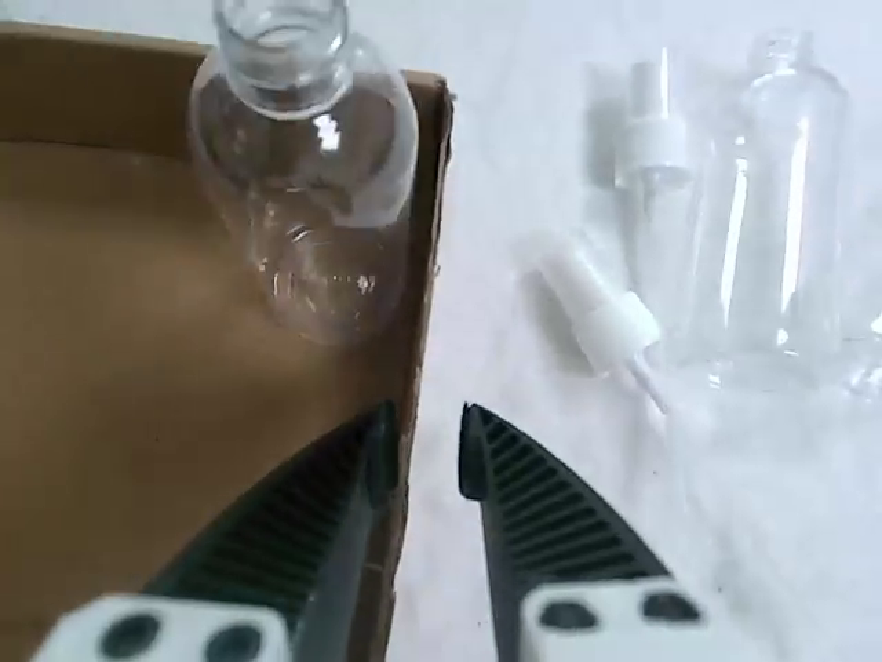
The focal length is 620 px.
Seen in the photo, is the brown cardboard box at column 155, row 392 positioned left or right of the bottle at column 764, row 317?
Left
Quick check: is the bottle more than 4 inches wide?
No
